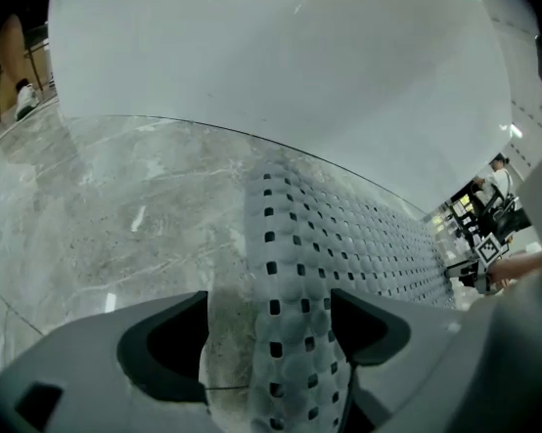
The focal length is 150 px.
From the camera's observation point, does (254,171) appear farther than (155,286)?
Yes

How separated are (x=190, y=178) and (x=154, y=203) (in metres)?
0.05

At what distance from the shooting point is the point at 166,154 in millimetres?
170

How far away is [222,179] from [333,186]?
20.0 centimetres

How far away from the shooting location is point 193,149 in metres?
0.19

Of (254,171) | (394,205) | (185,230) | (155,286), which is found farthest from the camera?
(394,205)

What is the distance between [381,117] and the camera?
22.9 centimetres

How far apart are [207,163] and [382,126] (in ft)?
1.15

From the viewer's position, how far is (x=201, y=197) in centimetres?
15.4

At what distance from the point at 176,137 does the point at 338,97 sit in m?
0.28

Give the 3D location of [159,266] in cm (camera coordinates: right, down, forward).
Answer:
(-9.3, 4.1, 10.3)

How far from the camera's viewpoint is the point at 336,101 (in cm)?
21.5

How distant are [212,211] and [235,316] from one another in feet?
0.34

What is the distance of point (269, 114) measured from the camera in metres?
0.24

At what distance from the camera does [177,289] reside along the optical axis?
9.9cm

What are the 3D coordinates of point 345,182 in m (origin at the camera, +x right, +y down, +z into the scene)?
(0.164, -0.076, 0.299)

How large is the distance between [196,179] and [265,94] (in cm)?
18.7

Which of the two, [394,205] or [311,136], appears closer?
[311,136]

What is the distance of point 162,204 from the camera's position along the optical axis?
0.13m

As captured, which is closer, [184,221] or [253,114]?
[184,221]

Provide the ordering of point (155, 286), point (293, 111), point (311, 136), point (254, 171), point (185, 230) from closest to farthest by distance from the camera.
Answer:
point (155, 286)
point (185, 230)
point (254, 171)
point (293, 111)
point (311, 136)

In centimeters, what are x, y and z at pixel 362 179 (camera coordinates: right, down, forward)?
(24.3, -10.0, 35.0)

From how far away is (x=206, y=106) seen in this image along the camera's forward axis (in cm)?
21.5
